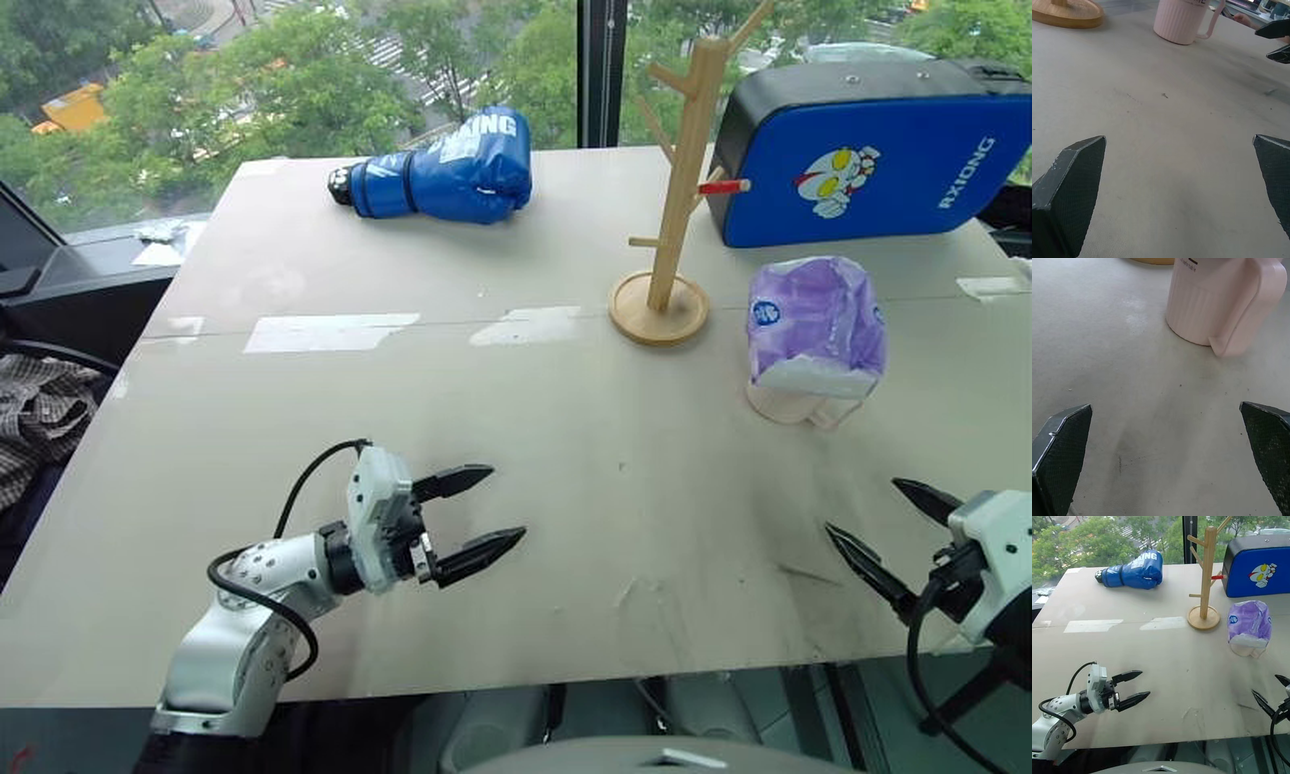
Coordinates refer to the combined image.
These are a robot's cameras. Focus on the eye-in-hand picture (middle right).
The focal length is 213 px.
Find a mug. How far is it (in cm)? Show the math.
Location: (1212, 306)
Opposite edges: (1167, 307), (1274, 307)
Span in pixels = 1274 - 1167 = 107 px
True span: about 8.7 cm
Distance from the camera = focal length * true span / span in pixels = 213 * 8.7 / 107 = 17.3 cm
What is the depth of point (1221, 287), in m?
0.151
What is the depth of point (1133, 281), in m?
0.240
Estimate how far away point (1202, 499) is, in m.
0.115
